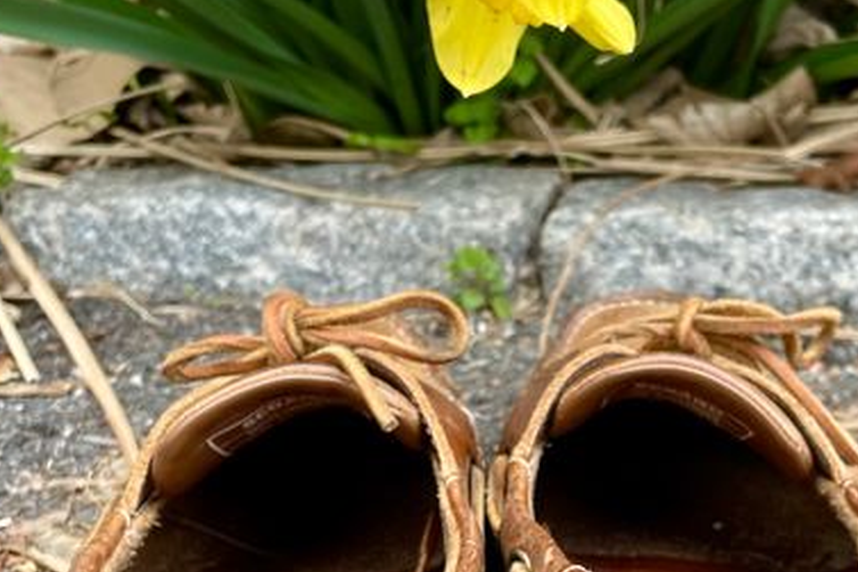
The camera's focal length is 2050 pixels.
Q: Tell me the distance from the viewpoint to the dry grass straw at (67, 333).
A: About 0.628 m.
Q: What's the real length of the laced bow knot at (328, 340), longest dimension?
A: About 0.072 m.
